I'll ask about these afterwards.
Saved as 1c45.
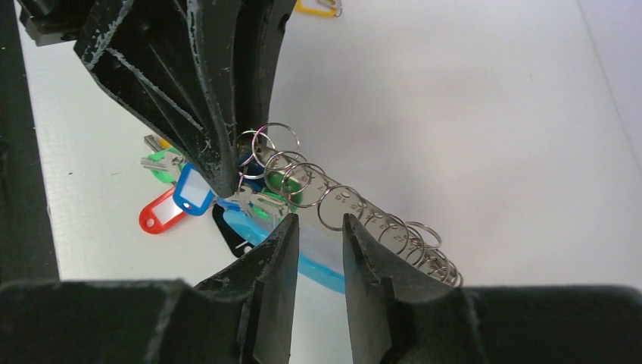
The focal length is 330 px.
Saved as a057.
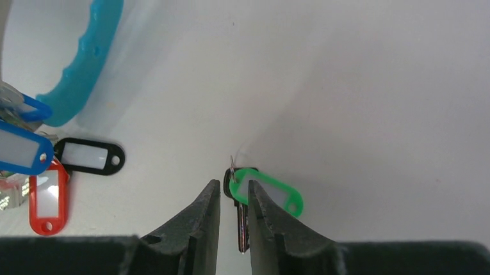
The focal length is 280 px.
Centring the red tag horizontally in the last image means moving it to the right.
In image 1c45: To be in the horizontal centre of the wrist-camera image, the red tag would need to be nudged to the right.
